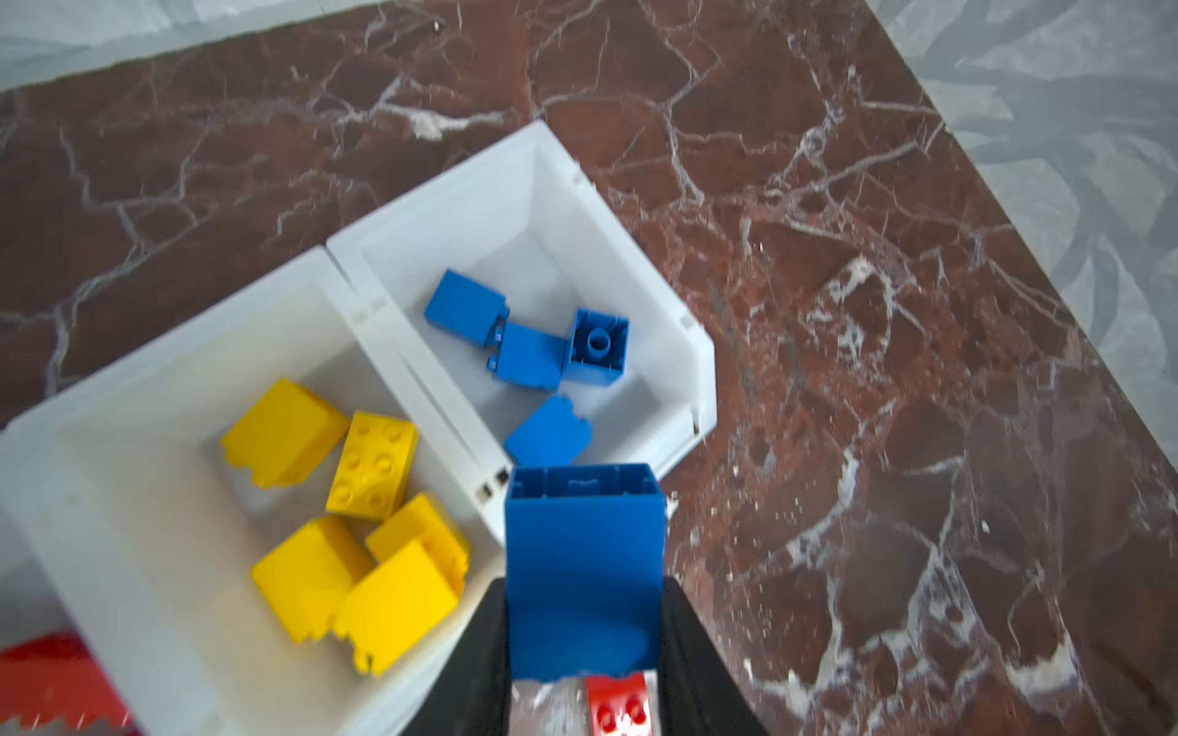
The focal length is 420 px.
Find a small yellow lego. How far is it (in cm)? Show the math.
Pixel: (370, 481)
Endpoints: (341, 459), (408, 477)
Size in the image = sqrt((408 - 341)^2 + (477 - 459)^2) = 69 px
Real size: about 3.5 cm
Depth = focal length * real size / size in the image = 420 * 3.5 / 69 = 21.3 cm
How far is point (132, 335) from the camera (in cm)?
23.1
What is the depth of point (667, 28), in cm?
34.9
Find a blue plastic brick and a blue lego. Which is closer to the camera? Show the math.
Blue plastic brick: at (586, 514), depth: about 8.0 cm
Blue lego: at (595, 354), depth: about 23.2 cm
Compare the depths: 8.0 < 23.2
Closer to the camera: blue plastic brick
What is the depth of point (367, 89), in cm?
28.7
